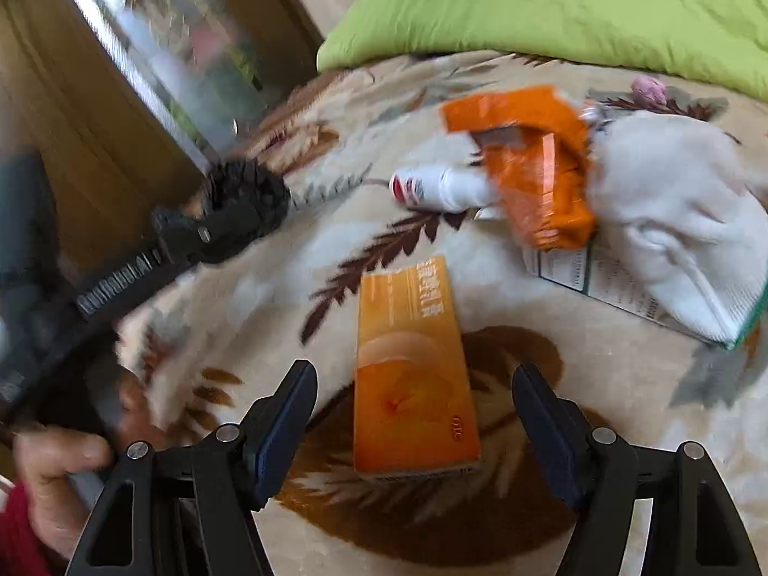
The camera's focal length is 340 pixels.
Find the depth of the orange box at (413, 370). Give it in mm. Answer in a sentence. The range from the camera to the orange box at (413, 370) is 136 mm.
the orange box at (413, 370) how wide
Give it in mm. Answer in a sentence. The span of the orange box at (413, 370) from edge to edge is 47 mm.
